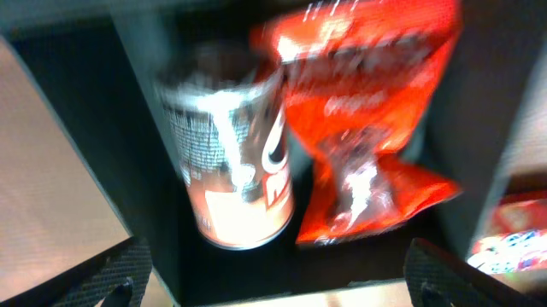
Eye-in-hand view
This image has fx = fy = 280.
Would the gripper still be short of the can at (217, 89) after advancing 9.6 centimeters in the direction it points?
No.
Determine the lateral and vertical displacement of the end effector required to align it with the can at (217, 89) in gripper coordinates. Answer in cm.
Left: 2.2 centimeters and up: 4.6 centimeters.
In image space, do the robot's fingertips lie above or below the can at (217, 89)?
Below.
